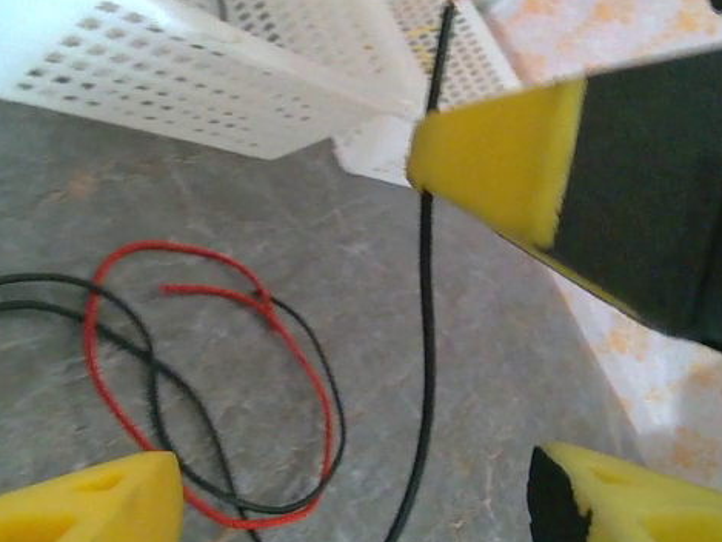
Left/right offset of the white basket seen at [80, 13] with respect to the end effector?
3.9 inches to the left
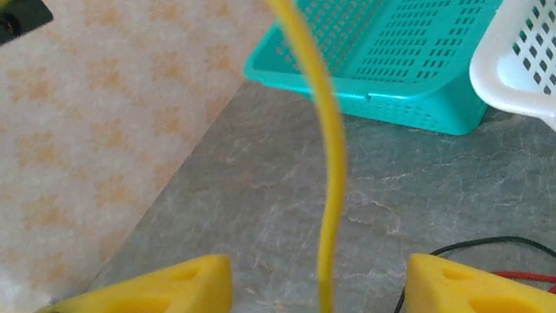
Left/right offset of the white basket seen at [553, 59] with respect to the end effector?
6.2 inches to the right
